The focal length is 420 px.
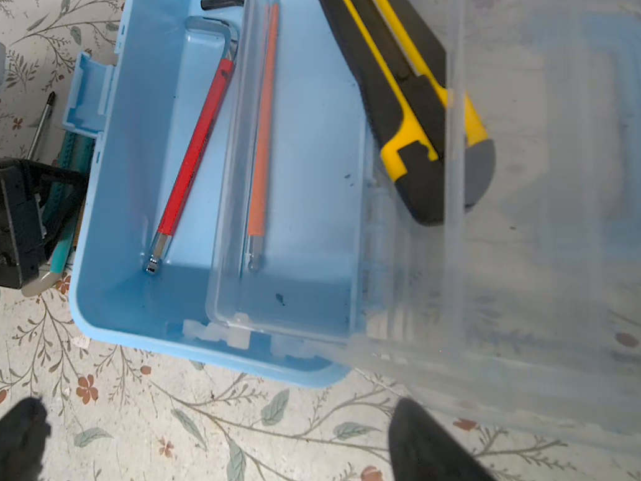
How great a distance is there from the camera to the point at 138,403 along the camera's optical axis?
0.887ft

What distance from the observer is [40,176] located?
0.223 metres

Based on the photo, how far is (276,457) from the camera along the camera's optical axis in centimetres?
25.6

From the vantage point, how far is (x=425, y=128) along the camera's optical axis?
0.575ft

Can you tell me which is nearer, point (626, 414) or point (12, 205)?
point (12, 205)

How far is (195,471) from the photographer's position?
0.260 metres

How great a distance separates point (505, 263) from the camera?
25.5cm

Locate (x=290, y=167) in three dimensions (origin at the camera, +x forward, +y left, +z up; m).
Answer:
(0.276, 0.021, 0.046)

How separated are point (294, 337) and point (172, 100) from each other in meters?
0.202

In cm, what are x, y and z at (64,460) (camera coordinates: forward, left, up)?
(27.1, 17.5, -14.1)

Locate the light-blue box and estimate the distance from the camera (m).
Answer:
(95, 234), 0.221 m

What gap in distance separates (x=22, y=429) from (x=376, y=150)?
0.548 feet

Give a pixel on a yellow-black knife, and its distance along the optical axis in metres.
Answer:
(392, 78), 0.182 metres

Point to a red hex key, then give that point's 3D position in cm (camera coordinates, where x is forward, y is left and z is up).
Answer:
(194, 150), at (28.0, 8.9, 6.0)

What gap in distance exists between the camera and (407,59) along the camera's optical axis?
0.184 meters

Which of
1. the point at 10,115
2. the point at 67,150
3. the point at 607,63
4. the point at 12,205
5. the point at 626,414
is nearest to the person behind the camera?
the point at 12,205

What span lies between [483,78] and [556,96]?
1.44 inches

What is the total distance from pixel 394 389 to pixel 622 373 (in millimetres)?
100

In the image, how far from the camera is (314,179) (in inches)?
10.75

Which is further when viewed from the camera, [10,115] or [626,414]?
[10,115]
